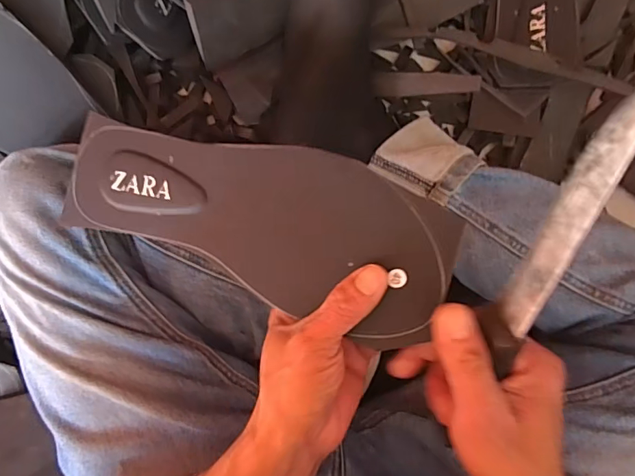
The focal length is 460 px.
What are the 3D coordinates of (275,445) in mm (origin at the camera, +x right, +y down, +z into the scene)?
(-24, 116, 255)

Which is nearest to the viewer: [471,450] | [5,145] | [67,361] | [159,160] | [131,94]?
[471,450]

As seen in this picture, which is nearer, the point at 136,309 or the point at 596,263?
the point at 136,309

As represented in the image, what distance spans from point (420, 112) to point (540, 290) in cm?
31.5

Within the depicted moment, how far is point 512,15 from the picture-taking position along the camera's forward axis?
45.1cm

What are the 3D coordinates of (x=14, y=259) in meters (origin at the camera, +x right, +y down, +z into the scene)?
(-0.219, 0.016, 0.313)

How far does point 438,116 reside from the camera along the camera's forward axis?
0.50m

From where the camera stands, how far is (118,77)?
40.4cm

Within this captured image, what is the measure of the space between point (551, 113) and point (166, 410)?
0.45 metres

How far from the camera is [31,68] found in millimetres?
348

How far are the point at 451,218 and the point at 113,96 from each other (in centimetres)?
32.2

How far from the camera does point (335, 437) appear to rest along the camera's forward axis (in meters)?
0.27

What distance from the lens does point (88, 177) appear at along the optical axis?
0.30 metres

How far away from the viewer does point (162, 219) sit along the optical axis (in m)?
0.30

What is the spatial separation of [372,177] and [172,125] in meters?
0.24

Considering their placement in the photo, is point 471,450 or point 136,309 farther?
point 136,309

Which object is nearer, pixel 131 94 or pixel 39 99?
pixel 39 99

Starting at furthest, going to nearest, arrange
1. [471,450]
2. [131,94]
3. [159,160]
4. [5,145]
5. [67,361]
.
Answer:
[131,94], [5,145], [67,361], [159,160], [471,450]

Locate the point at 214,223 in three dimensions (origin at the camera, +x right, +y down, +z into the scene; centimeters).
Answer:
(-6.7, -0.9, 28.8)

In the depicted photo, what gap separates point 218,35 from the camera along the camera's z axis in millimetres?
386

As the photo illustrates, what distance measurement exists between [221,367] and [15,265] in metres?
0.17

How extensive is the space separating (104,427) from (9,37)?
312mm

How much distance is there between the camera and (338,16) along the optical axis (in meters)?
0.38
